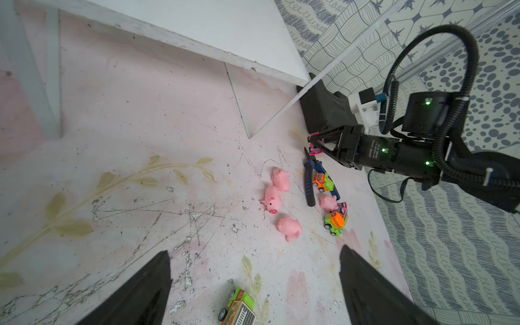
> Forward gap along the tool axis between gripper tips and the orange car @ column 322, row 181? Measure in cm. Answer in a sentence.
Projected onto the approach axis, the distance from the fingertips to the orange car @ column 322, row 181 comes to 30.8 cm.
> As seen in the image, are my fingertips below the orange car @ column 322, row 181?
Yes.
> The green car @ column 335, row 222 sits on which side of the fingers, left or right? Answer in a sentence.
The side of the gripper that the green car @ column 335, row 222 is on is the right.
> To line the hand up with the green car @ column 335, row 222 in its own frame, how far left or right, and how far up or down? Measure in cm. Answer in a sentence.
The sideways and vertical offset from the gripper's axis to the green car @ column 335, row 222 is 17.4 cm right and 21.1 cm down.
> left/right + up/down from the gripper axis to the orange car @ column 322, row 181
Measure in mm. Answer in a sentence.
The alignment correction needed for the orange car @ column 322, row 181 in gripper coordinates is 160 mm right and 159 mm down.
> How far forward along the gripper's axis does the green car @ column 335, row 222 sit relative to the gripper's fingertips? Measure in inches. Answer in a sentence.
The green car @ column 335, row 222 lies ahead of the gripper tips, along the gripper axis, by 9.2 in.
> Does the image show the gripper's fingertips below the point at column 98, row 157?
Yes.
